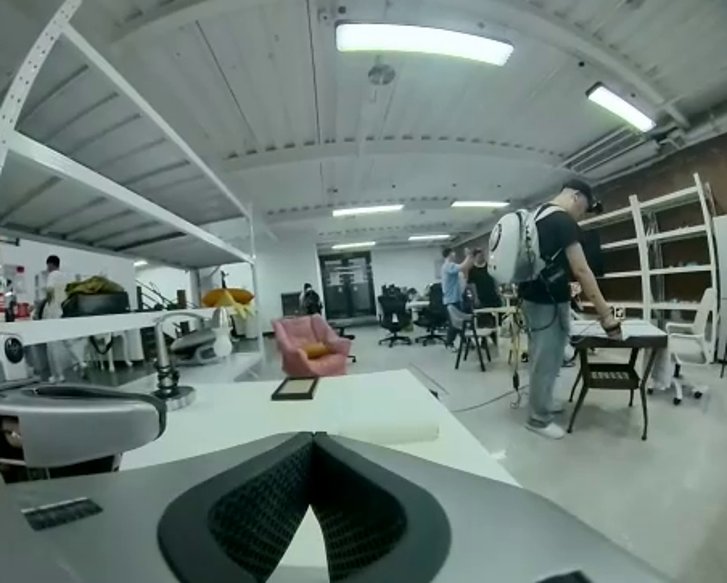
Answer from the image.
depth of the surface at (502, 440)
About 1.35m.
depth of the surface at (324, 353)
About 2.34m.
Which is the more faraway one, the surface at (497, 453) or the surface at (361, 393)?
The surface at (497, 453).
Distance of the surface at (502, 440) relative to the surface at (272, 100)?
About 3.20m.
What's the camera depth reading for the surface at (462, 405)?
About 1.91m.
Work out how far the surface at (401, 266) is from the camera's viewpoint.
About 5.38m.
